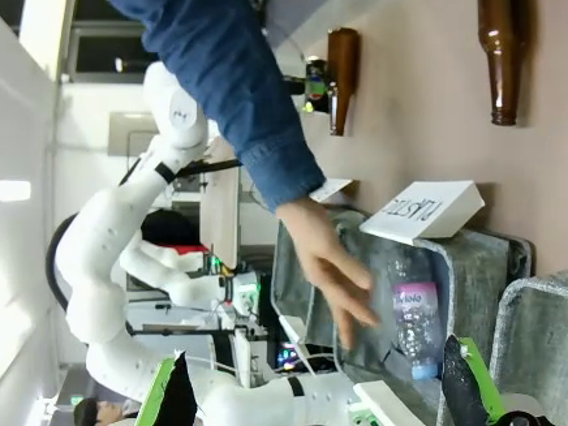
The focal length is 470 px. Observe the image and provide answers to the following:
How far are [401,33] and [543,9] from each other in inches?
11.78

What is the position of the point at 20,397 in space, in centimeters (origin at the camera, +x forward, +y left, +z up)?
(374.4, 251.4, -168.8)

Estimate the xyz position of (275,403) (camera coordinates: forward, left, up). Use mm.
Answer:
(878, 19, -373)

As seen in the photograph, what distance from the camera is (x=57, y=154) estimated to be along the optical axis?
550.6 cm

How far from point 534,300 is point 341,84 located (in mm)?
592

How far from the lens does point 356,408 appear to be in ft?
2.982

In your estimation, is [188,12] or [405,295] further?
[405,295]

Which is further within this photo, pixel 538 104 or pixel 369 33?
pixel 369 33

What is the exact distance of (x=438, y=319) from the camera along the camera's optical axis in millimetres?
547

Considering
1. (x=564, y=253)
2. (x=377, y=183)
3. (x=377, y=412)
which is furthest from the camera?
(x=377, y=183)

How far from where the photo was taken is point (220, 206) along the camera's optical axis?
2270 millimetres

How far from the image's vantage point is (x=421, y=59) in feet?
2.043

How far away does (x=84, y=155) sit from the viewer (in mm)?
5629

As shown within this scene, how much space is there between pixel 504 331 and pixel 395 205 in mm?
253

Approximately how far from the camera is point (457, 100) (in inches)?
21.33

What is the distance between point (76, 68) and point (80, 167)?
124.5cm

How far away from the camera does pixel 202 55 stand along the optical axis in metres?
0.476

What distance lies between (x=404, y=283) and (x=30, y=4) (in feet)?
18.021

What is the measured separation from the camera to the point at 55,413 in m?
4.886

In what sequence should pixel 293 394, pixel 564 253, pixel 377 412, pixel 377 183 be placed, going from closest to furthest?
pixel 564 253 → pixel 377 412 → pixel 377 183 → pixel 293 394

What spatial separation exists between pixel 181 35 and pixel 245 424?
0.686m

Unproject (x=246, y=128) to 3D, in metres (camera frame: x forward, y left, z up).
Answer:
(0.489, 0.039, 0.089)

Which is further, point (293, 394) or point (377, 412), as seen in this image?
point (293, 394)
